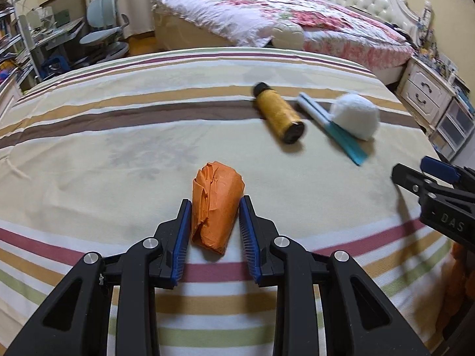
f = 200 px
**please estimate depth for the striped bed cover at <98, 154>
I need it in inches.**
Close to 6in.

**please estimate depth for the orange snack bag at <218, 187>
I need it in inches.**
Close to 4in.

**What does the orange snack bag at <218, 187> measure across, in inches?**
Around 1in across.

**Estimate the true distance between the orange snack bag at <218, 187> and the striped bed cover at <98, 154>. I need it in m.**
Around 0.12m, point to point.

